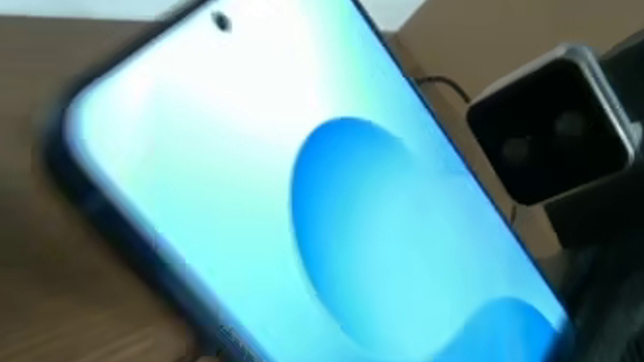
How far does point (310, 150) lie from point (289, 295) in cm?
2.5

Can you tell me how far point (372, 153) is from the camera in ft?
0.379

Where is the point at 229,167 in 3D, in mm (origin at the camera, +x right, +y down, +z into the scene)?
(-14, -2, 92)

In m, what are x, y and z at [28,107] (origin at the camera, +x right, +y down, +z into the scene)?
(-0.205, -0.051, 0.431)

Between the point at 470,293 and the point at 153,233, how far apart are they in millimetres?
69

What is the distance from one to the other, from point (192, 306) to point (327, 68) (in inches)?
1.91

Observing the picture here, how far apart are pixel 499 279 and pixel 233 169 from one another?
0.067 meters

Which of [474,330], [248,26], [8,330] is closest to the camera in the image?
[248,26]

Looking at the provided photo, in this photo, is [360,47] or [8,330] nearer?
[360,47]

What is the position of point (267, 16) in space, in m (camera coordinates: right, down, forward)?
(-0.009, -0.026, 0.104)

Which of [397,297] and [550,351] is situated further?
[550,351]

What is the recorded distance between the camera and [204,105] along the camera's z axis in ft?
0.299

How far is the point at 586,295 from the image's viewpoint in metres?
0.164

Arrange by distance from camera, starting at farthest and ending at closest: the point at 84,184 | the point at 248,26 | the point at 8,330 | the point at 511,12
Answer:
1. the point at 511,12
2. the point at 8,330
3. the point at 248,26
4. the point at 84,184

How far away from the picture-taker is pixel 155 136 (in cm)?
8.4

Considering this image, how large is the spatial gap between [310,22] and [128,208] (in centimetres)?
4.9

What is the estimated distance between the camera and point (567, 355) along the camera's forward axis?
13.4 centimetres

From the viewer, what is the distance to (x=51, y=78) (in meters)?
0.464

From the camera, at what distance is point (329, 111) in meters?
0.110

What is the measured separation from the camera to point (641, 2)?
32.74 inches

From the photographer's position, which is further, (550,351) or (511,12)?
(511,12)

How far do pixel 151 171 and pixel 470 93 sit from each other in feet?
3.026

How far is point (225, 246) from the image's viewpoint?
8.9 cm
